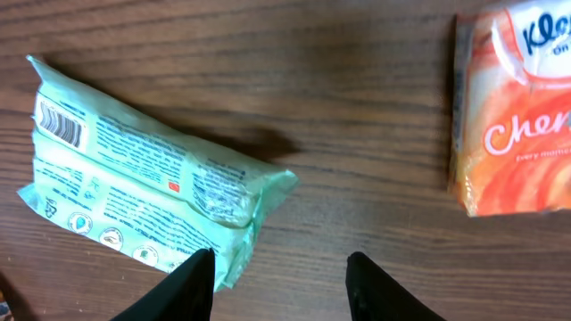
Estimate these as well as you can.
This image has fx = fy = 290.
Question: To have a horizontal scan of the image reach the orange Kleenex tissue pack near 510,165 only after the green packet near 159,193, should it begin at the right or left edge?
Answer: Left.

Question: Put a dot at the midpoint of the green packet near 159,193 and the orange Kleenex tissue pack near 510,165: is the green packet near 159,193 to the dot's left or right?
Answer: Left.

